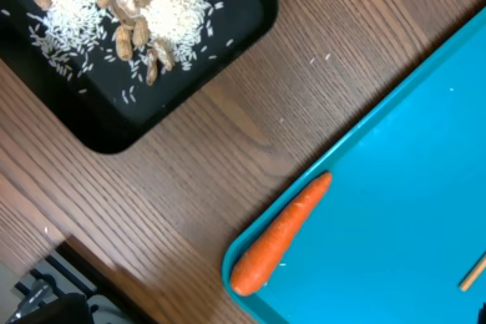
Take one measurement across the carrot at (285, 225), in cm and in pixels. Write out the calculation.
True size ≈ 13.2 cm
Edge pixels: (236, 293), (323, 174)
Size in the image = √((323 − 236)² + (293 − 174)²) = 147 px
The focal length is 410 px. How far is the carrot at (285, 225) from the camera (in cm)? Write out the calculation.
Distance = focal length × true size / size in the image = 410 × 13.2 / 147 = 36.8 cm
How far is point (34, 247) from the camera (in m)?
0.368
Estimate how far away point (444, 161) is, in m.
0.371
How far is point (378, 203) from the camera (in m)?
0.378
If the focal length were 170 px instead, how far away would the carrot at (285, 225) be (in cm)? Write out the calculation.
Distance = focal length × true size / size in the image = 170 × 13.2 / 147 = 15.3 cm
